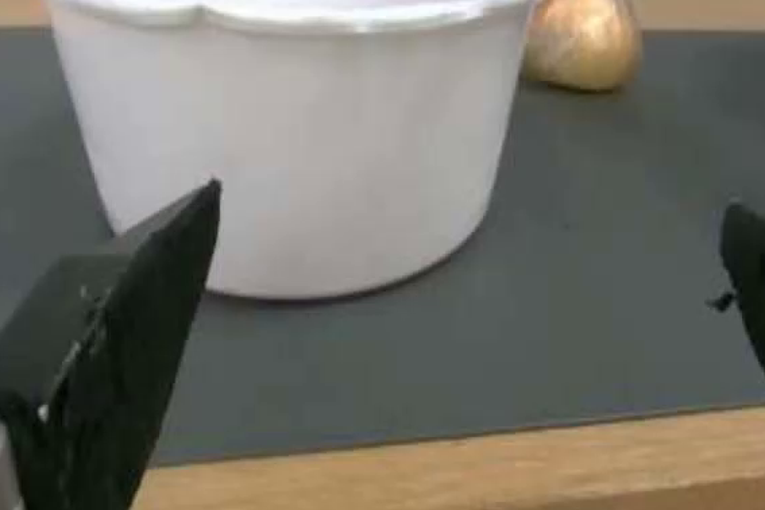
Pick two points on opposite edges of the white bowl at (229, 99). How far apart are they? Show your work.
True span: about 17.5 cm
Edge pixels: (72, 99), (513, 99)
Span in pixels = 513 - 72 = 441 px
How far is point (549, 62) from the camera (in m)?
0.449
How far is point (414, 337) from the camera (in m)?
0.254
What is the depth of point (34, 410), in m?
0.076
